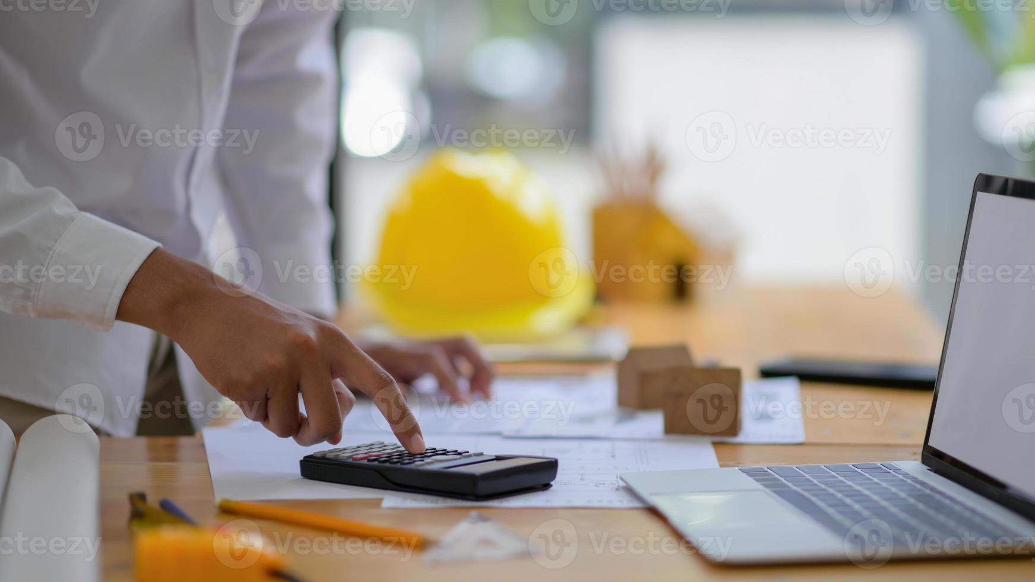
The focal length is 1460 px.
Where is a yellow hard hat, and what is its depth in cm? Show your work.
Pixel: (477, 253)
Opposite edges: (384, 228), (593, 288)
Apparent size = √((593 − 384)² + (288 − 228)²) = 217 px
True size ≈ 22.0 cm
Depth = focal length × true size / apparent size = 1460 × 22.0 / 217 = 148.0 cm
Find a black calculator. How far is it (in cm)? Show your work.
Pixel: (430, 470)
Opposite edges: (300, 462), (555, 477)
Apparent size = √((555 − 300)² + (477 − 462)²) = 255 px
True size ≈ 14.9 cm
Depth = focal length × true size / apparent size = 1460 × 14.9 / 255 = 85.3 cm
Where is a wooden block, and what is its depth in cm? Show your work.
Pixel: (649, 374)
Opposite edges: (618, 402), (683, 345)
Apparent size = √((683 − 618)² + (402 − 345)²) = 86 px
True size ≈ 6.5 cm
Depth = focal length × true size / apparent size = 1460 × 6.5 / 86 = 110.3 cm
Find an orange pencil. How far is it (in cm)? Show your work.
Pixel: (319, 522)
Opposite edges: (217, 503), (423, 541)
Apparent size = √((423 − 217)² + (541 − 503)²) = 209 px
True size ≈ 11.4 cm
Depth = focal length × true size / apparent size = 1460 × 11.4 / 209 = 79.6 cm
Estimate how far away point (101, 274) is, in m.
0.892
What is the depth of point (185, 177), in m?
1.133
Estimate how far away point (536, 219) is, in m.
1.472
